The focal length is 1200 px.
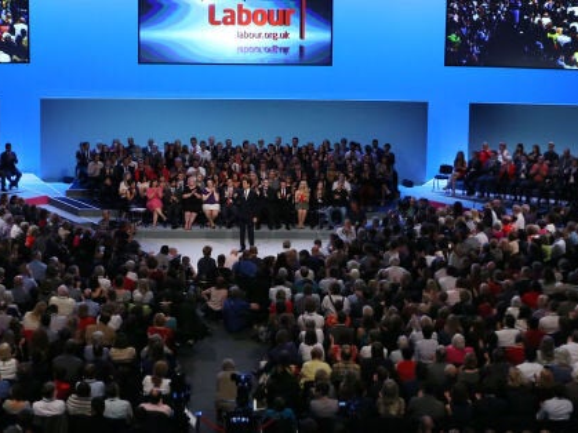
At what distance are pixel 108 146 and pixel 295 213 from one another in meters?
4.41

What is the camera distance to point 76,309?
11919 mm

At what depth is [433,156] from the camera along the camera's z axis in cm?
2429

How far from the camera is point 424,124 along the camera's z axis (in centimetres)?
2445

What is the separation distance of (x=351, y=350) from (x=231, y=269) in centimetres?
449

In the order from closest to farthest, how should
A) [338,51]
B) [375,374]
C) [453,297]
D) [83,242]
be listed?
[375,374], [453,297], [83,242], [338,51]

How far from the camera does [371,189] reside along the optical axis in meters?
21.0

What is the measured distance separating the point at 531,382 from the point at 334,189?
421 inches

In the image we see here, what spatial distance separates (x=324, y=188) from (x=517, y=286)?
788 cm

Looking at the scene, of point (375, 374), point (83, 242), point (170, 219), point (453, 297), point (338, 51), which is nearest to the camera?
point (375, 374)

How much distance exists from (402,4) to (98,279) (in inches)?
488

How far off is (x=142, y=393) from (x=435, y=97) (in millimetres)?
14951

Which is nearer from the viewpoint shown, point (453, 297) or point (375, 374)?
point (375, 374)

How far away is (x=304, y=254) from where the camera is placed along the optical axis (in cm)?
1458

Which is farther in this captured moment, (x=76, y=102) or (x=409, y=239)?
(x=76, y=102)

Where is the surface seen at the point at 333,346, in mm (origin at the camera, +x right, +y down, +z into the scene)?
(397, 1176, 10832)

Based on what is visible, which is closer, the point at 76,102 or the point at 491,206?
the point at 491,206

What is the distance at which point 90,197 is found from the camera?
849 inches

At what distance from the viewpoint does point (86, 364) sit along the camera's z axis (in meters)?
10.1

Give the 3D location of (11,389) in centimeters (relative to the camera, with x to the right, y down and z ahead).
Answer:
(-221, 138, 946)

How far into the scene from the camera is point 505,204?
69.0 feet

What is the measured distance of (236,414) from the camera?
951 cm

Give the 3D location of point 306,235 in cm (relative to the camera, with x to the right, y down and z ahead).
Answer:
(30, 32, 2034)
